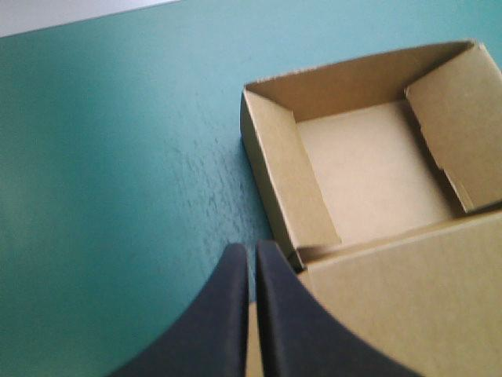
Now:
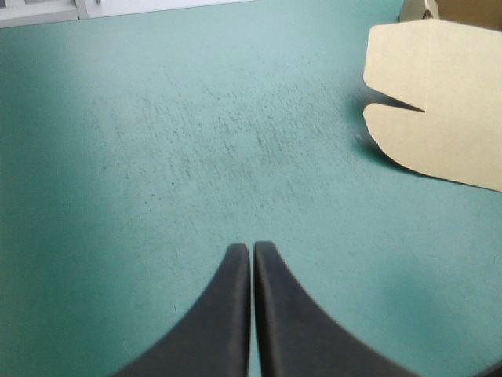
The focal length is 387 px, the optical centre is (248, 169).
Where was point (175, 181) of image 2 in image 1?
hidden
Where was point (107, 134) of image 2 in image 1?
[133, 206]
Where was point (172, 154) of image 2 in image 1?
[209, 235]
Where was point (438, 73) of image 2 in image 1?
out of view
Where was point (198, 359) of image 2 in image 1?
on the gripper
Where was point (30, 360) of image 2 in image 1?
out of view
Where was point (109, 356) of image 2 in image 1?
out of view
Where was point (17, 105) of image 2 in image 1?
[27, 163]
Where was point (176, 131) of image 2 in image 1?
[213, 199]
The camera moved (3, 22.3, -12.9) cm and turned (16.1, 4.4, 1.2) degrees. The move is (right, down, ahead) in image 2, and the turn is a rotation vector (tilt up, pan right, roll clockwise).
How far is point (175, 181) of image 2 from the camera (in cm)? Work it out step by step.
Match in image 1: hidden, so can't triangulate
Depth ≈ 51.1 cm
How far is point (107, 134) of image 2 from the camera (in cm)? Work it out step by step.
Match in image 1: (133, 206)
Lens distortion: small
Without the rotation = (133, 206) rotated by (-16.1, -4.4, -1.2) degrees = (92, 328)
Parallax in y = 328 − 134 = 194 px
Pixels from centre = 328 − 169 = 159 px
Depth = (focal length × move down − pixels from centre × move ahead) / parallax = (387 × 22.3 − 159 × (-12.9)) / 194 = (8630.1 − (-2051.1)) / 194 = 10681.2 / 194 = 55.1 cm
